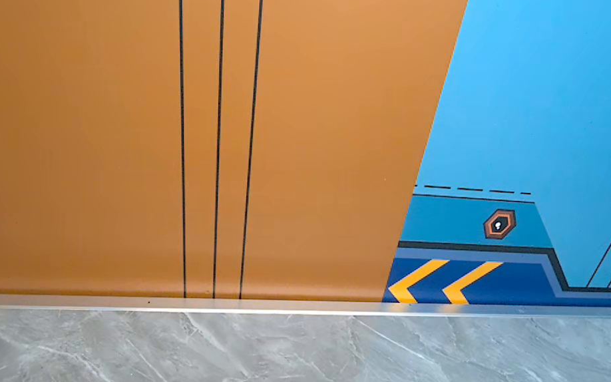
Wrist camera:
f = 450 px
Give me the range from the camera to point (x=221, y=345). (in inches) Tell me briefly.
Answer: Point (x=221, y=345) has a depth from the camera of 19.3 in.
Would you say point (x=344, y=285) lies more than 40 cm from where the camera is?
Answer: yep
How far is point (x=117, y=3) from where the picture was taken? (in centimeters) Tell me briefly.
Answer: The estimated depth of point (x=117, y=3) from the camera is 43.2 cm.
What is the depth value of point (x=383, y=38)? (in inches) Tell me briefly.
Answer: The estimated depth of point (x=383, y=38) from the camera is 18.9 in.
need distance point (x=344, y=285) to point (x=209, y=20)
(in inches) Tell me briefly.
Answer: As the crow flies, point (x=344, y=285) to point (x=209, y=20) is 13.6 in.
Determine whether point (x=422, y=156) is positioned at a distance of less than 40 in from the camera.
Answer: yep
